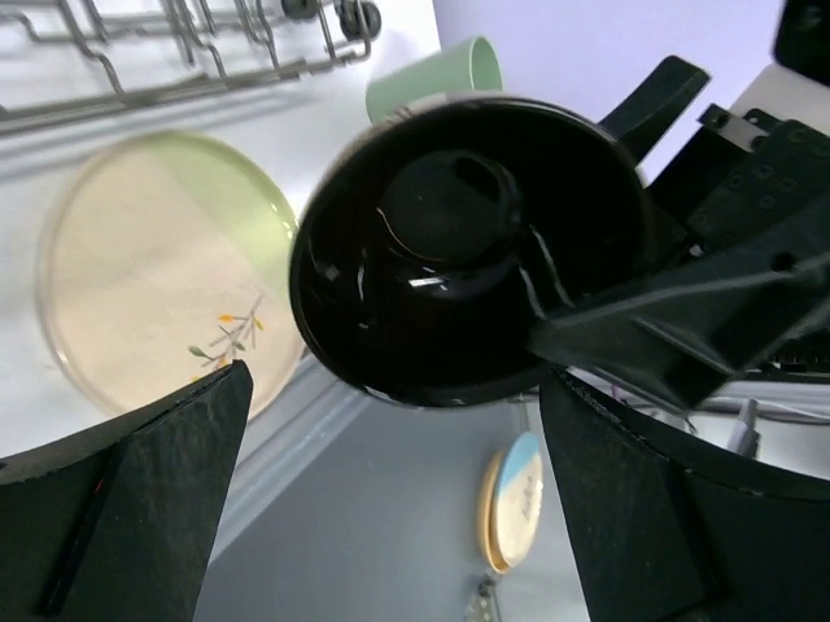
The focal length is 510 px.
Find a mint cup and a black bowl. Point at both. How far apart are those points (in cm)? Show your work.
Mint cup: at (462, 68), depth ~ 47.1 cm
Black bowl: at (431, 236), depth ~ 18.5 cm
Gap across the image ~ 20.5 cm
Depth gap = 47.1 - 18.5 = 28.6 cm
Straight-line distance = sqrt(gap across the image**2 + depth gap**2) = sqrt(20.5**2 + 28.6**2) = 35.2 cm
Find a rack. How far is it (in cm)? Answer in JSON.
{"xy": [75, 29], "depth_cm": 29.0}
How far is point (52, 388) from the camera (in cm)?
28.2
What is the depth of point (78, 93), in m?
0.29
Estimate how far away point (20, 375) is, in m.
0.27
